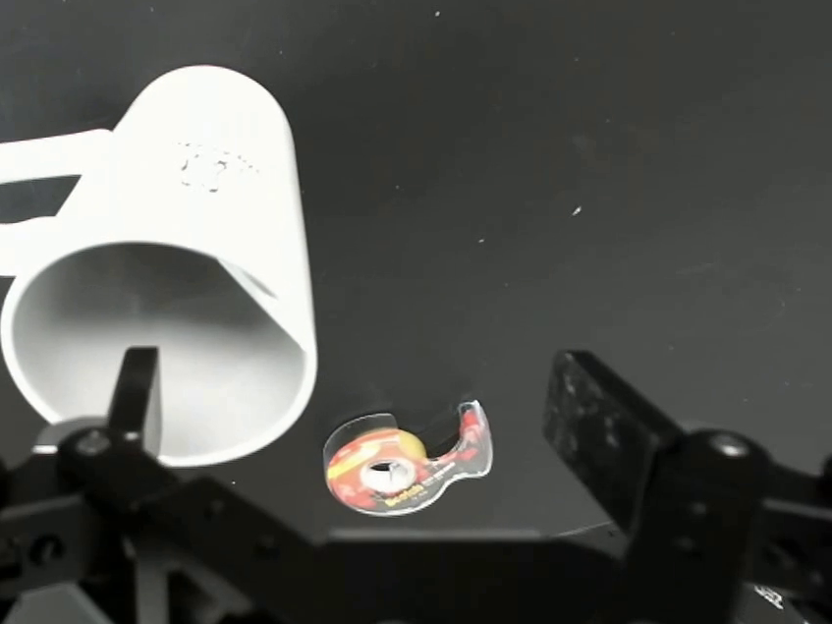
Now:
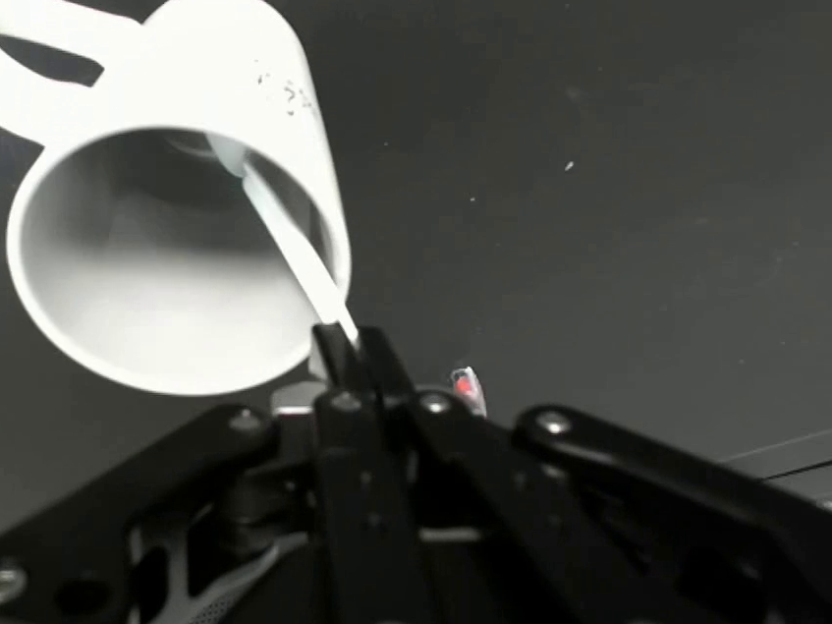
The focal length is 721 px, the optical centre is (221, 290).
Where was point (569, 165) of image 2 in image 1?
[576, 210]
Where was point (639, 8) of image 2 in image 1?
[643, 63]
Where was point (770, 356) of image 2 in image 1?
[771, 394]
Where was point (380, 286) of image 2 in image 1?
[385, 322]
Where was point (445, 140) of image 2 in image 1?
[450, 184]
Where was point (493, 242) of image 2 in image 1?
[497, 282]
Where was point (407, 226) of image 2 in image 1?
[412, 266]
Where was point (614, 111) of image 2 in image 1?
[617, 160]
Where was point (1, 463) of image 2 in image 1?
hidden
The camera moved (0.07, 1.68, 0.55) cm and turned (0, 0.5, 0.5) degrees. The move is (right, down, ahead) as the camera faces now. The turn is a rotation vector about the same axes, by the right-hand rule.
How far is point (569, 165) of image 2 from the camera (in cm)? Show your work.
In image 1: (576, 210)
Lens distortion: small
Without the rotation = (576, 210) rotated by (0, -0.5, -0.5) degrees = (568, 207)
Shift in y = 207 − 165 = 42 px
Pixels from centre = 207 − 290 = -83 px
Depth = (focal length × move down − pixels from centre × move ahead) / shift = (721 × 1.68 − (-83) × 0.55) / 42 = (1211.28 − (-45.65)) / 42 = 1256.93 / 42 = 29.9 cm
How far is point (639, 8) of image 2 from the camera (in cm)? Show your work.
In image 1: (643, 63)
Lens distortion: small
Without the rotation = (643, 63) rotated by (0, -0.5, -0.5) degrees = (633, 61)
Shift in y = 61 − 8 = 53 px
Pixels from centre = 61 − 290 = -229 px
Depth = (focal length × move down − pixels from centre × move ahead) / shift = (721 × 1.68 − (-229) × 0.55) / 53 = (1211.28 − (-125.95)) / 53 = 1337.23 / 53 = 25.2 cm
